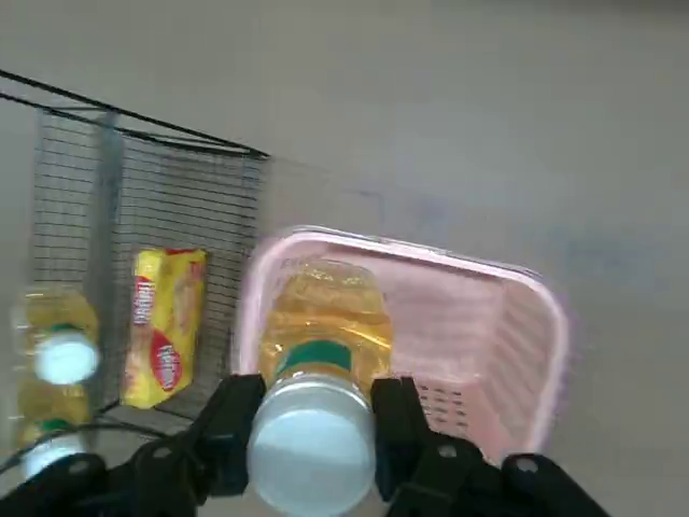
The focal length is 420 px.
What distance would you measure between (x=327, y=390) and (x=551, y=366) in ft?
0.99

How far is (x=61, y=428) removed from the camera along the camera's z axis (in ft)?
1.23

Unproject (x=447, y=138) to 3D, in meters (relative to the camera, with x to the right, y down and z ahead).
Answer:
(0.123, -0.154, 0.515)

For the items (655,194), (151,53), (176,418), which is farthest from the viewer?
(176,418)

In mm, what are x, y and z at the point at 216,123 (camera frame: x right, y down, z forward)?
(-179, -191, 567)

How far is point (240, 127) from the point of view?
561 mm

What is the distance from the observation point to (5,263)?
65.1 centimetres

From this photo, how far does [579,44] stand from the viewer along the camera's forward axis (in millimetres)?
478

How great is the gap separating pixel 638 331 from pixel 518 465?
0.51 meters

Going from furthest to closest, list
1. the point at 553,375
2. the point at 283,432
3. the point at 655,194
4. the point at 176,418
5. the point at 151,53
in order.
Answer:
the point at 176,418 > the point at 151,53 > the point at 655,194 > the point at 553,375 > the point at 283,432

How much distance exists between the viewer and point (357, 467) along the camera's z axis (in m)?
0.11

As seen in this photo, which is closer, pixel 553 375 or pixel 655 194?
pixel 553 375

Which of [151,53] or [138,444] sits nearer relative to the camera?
[151,53]

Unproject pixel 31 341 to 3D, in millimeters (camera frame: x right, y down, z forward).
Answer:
(-284, 71, 370)

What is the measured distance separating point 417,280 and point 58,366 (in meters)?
0.39

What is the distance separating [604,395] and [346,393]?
1.707ft

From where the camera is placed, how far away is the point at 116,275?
61.5 cm

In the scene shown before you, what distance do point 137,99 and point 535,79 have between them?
52.9 centimetres

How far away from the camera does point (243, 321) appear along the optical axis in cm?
39.6

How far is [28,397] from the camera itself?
40.5 centimetres

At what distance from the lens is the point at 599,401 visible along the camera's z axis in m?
0.51

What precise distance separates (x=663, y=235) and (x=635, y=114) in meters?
0.14

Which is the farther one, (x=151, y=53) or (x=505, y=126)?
(x=151, y=53)
